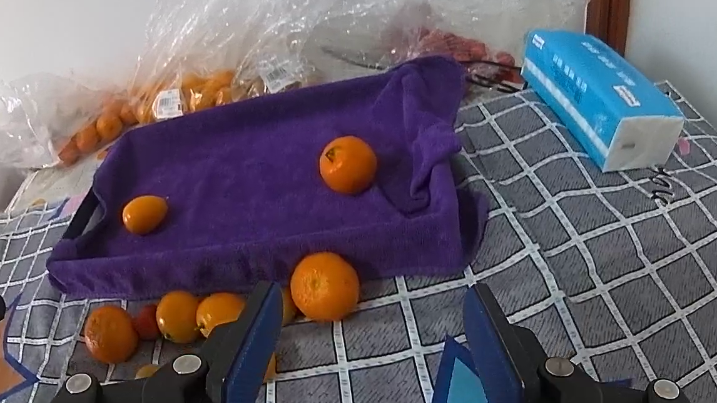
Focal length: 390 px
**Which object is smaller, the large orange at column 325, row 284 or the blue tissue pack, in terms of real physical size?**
The large orange

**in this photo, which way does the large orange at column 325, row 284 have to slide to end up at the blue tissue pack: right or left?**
Right

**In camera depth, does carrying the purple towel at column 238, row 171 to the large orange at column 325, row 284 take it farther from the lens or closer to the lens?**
Closer

